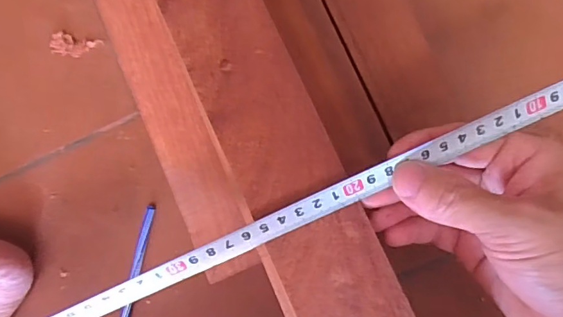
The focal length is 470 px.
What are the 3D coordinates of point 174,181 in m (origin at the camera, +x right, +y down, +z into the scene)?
(-0.084, 0.019, 0.369)

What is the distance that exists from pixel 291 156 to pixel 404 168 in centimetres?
5.9

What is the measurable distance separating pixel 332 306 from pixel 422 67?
0.20 meters

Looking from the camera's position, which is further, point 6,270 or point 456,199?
point 6,270

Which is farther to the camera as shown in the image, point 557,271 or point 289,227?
point 289,227

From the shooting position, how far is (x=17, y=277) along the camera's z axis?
0.40m

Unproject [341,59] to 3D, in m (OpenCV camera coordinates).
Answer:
(0.046, -0.075, 0.364)

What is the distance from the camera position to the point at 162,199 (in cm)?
42.7

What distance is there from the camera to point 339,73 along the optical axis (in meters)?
0.36

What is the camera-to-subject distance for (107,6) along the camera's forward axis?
0.40 metres

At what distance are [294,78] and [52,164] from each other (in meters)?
0.30

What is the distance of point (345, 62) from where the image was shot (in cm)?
36.4

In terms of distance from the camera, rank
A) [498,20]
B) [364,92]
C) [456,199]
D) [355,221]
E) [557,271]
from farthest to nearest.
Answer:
[498,20] > [364,92] > [355,221] > [456,199] > [557,271]

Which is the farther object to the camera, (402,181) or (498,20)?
(498,20)

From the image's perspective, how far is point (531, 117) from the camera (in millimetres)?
239

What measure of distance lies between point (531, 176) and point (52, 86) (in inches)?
16.30

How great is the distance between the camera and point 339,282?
0.781 ft

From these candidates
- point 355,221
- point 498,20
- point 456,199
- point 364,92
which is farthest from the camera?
point 498,20

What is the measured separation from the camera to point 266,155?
0.25 metres

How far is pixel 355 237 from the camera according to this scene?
241 mm

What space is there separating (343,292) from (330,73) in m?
0.18

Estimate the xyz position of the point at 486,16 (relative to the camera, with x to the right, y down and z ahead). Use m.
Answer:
(0.173, -0.119, 0.401)

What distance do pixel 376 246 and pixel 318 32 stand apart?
193 mm
